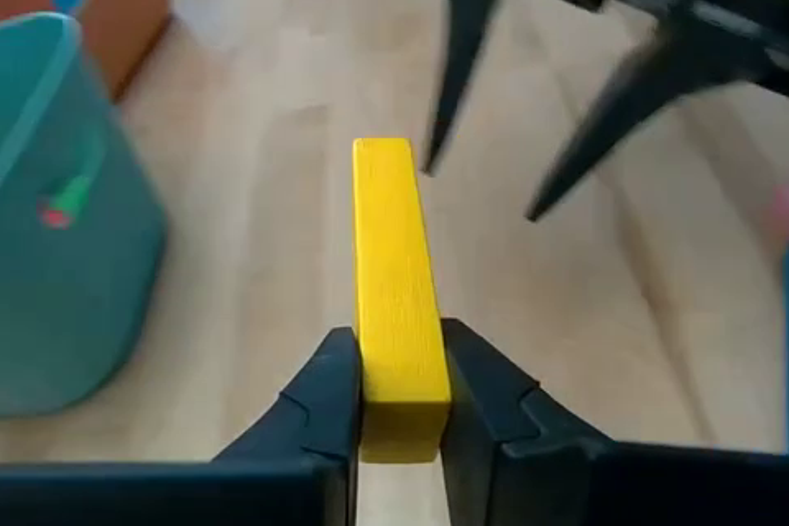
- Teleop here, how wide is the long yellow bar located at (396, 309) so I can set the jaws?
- Width-wise, the long yellow bar located at (396, 309) comes in at 0.015 m.
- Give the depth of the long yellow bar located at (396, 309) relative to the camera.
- From the lens, the long yellow bar located at (396, 309) is about 0.097 m away.
